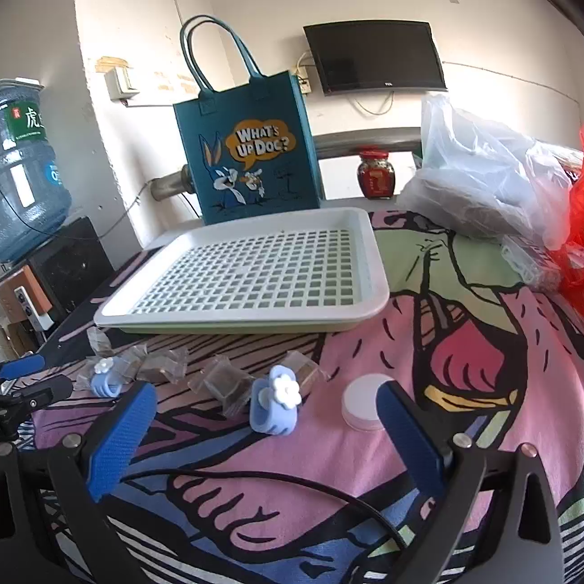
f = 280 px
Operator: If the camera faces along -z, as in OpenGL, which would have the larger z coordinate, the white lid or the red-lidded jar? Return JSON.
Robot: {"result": "the white lid"}
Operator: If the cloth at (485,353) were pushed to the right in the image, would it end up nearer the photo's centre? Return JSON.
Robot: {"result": "no"}
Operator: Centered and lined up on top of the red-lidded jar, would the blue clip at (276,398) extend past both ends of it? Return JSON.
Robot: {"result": "no"}
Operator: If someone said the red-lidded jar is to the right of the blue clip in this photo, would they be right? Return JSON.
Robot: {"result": "yes"}
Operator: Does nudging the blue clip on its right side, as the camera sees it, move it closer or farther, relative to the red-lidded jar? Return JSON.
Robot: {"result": "farther"}
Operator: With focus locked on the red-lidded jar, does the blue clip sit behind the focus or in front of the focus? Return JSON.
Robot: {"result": "in front of the focus"}
